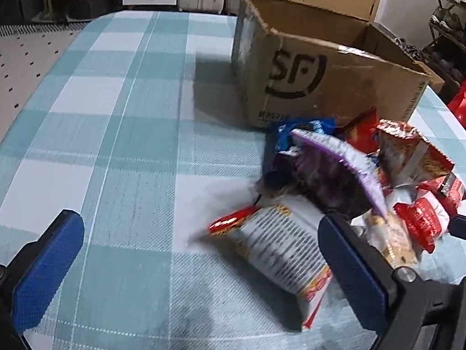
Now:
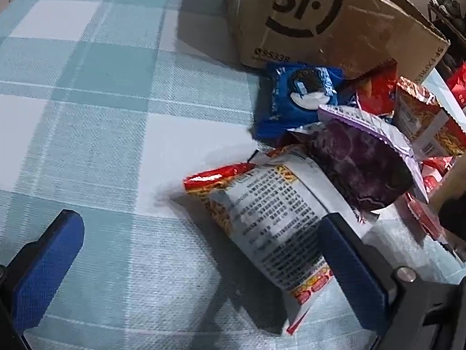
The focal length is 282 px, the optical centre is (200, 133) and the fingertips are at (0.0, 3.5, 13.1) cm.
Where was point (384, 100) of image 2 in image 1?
[369, 141]
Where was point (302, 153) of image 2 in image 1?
[294, 192]
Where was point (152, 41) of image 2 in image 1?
[173, 112]
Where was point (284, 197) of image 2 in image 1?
[284, 226]
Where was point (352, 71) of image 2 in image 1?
[343, 118]
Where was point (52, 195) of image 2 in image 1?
[105, 242]
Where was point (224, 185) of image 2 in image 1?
[239, 225]
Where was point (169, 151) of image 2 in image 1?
[196, 204]
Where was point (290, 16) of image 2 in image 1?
[284, 82]
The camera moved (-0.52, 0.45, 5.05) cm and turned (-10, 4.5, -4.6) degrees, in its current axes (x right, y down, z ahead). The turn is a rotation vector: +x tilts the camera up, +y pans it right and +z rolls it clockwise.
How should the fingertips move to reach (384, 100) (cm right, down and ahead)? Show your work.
Same point in image 1: (369, 141)
Lens distortion: too large to triangulate
Estimated depth ≈ 17.8 cm
Right of the camera ≈ 13.8 cm
Down from the camera ≈ -2.5 cm
From the fingertips = (right, down, depth) − fingertips = (13.8, -2.5, 17.8) − (0.0, 3.5, 13.1) = (13.8, -6.0, 4.7) cm
Would closing now pinch that exact spot? no
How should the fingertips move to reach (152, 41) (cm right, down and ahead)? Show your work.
Same point in image 1: (173, 112)
Lens distortion: too large to triangulate
Estimated depth ≈ 24.3 cm
Right of the camera ≈ -4.4 cm
Down from the camera ≈ -8.2 cm
From the fingertips = (right, down, depth) − fingertips = (-4.4, -8.2, 24.3) − (0.0, 3.5, 13.1) = (-4.4, -11.7, 11.2) cm
Would closing now pinch that exact spot? no
